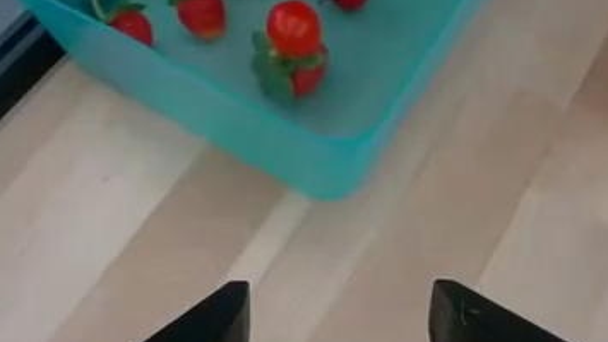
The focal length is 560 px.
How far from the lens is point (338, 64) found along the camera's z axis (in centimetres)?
29.4

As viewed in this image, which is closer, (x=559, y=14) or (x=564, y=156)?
(x=564, y=156)

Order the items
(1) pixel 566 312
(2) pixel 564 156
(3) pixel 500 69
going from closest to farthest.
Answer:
(1) pixel 566 312 → (2) pixel 564 156 → (3) pixel 500 69

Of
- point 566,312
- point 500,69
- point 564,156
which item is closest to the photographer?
point 566,312

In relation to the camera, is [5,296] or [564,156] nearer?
[5,296]

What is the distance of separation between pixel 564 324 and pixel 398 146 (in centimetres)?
10.7

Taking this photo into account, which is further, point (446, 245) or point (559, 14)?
point (559, 14)

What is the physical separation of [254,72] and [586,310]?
0.623 ft

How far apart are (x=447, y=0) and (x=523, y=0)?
0.135 ft

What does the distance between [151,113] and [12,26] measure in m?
0.087

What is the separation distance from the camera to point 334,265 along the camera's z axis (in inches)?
9.49

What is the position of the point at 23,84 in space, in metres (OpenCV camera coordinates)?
(-0.144, -0.044, 0.284)

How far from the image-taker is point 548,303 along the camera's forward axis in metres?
0.232

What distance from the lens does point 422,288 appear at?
0.236 meters

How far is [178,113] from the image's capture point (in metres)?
0.259

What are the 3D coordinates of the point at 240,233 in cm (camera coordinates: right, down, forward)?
(-2.9, 2.9, 24.9)

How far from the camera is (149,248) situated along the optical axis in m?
0.246

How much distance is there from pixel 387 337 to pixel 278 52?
131 millimetres

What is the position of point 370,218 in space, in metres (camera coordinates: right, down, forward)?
(0.030, 0.022, 0.252)

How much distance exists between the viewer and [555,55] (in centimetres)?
29.5

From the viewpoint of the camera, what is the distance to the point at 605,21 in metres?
0.305

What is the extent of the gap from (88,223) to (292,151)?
0.345ft

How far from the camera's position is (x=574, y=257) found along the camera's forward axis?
0.792 ft
